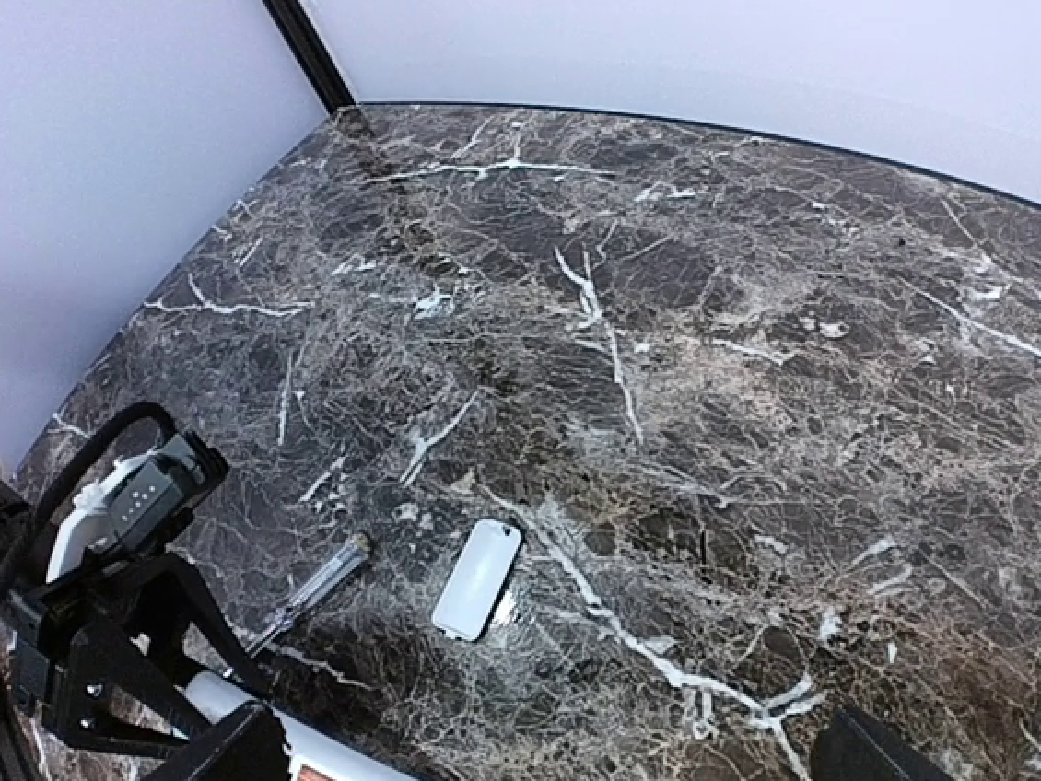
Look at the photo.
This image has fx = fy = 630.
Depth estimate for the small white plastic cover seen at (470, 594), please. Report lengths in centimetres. 30.1 cm.
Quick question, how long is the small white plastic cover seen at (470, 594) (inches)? 2.5 in.
